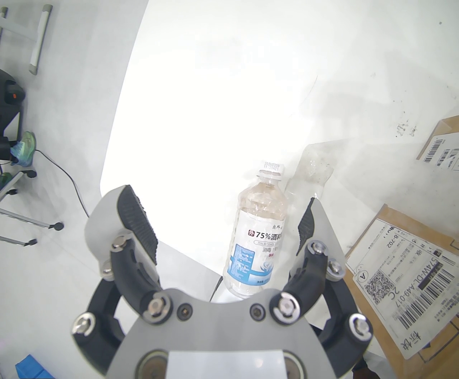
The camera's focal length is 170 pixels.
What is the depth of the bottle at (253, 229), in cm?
20.5
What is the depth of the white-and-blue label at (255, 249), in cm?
20.7
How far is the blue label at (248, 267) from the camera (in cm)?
21.6
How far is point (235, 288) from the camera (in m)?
0.22
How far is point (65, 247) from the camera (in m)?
1.29
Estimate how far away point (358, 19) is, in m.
0.18
